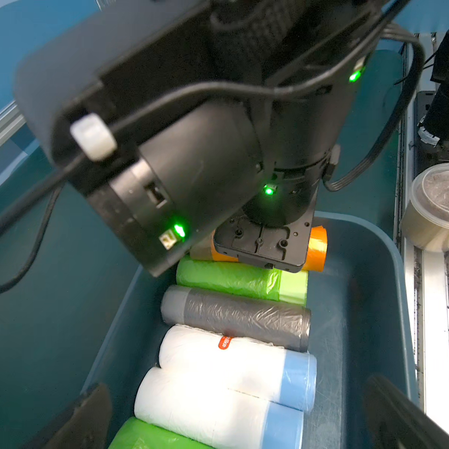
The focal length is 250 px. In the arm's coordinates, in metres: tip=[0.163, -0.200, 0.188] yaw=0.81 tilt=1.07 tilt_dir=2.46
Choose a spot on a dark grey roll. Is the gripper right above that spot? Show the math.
Dark grey roll: at (273, 321)
Spot straight below the gripper: (258, 404)
Gap right in the picture ≈ 0.018 m
Gap up in the picture ≈ 0.062 m
Picture right, in the arm's axes = (cos(yaw), sin(yaw)) = (cos(0.81), sin(0.81)) = (0.689, 0.724)
Picture up, in the arm's axes = (-sin(yaw), cos(yaw)) = (-0.724, 0.689)
Move = gap right × picture right + gap up × picture up = 0.018 × (0.689, 0.724) + 0.062 × (-0.724, 0.689) = (-0.032, 0.056) m
New position = tip + move = (0.163, -0.200) + (-0.032, 0.056) = (0.131, -0.144) m
Length of the move = √((-0.032)² + 0.056²) = 0.064 m
Lined up (within 0.02 m)? 0.064 ≥ 0.02, so no
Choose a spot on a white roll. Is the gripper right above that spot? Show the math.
White roll: at (255, 368)
Spot straight below the gripper: (258, 404)
Gap right in the picture ≈ -0.001 m
Gap up in the picture ≈ 0.024 m
Picture right, in the arm's axes = (cos(yaw), sin(yaw)) = (cos(0.81), sin(0.81)) = (0.689, 0.724)
Picture up, in the arm's axes = (-sin(yaw), cos(yaw)) = (-0.724, 0.689)
Move = gap right × picture right + gap up × picture up = -0.001 × (0.689, 0.724) + 0.024 × (-0.724, 0.689) = (-0.018, 0.016) m
New position = tip + move = (0.163, -0.200) + (-0.018, 0.016) = (0.145, -0.184) m
Length of the move = √((-0.018)² + 0.016²) = 0.024 m
Lined up (within 0.02 m)? 0.024 ≥ 0.02, so no
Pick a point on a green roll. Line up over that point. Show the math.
Green roll: at (233, 278)
Spot straight below the gripper: (258, 404)
Gap right in the picture ≈ -0.019 m
Gap up in the picture ≈ 0.105 m
Picture right, in the arm's axes = (cos(yaw), sin(yaw)) = (cos(0.81), sin(0.81)) = (0.689, 0.724)
Picture up, in the arm's axes = (-sin(yaw), cos(yaw)) = (-0.724, 0.689)
Move = gap right × picture right + gap up × picture up = -0.019 × (0.689, 0.724) + 0.105 × (-0.724, 0.689) = (-0.089, 0.059) m
New position = tip + move = (0.163, -0.200) + (-0.089, 0.059) = (0.074, -0.141) m
Length of the move = √((-0.089)² + 0.059²) = 0.107 m
Already lined up (within 0.02 m)? 0.107 ≥ 0.02, so no
